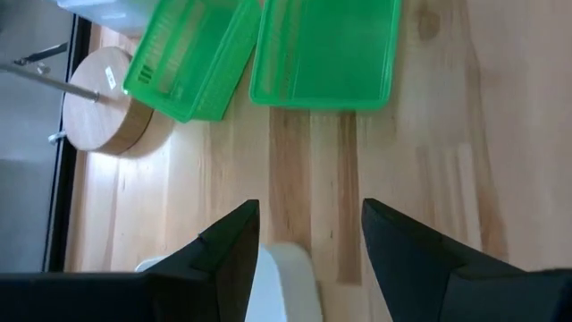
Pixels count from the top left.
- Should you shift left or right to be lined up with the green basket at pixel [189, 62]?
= left
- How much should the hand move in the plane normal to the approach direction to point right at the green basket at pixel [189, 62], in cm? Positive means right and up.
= -13.3, 5.1
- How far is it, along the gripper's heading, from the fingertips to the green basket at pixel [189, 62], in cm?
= 28.2
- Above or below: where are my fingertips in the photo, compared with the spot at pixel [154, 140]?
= below
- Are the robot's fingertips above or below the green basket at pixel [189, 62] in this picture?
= below
